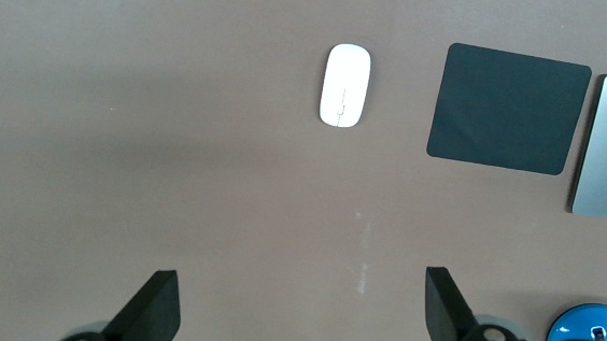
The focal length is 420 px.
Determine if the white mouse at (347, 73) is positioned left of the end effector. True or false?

false

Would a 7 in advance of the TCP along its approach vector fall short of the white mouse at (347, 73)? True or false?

true

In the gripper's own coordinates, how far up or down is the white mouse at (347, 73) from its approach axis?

3.4 in up

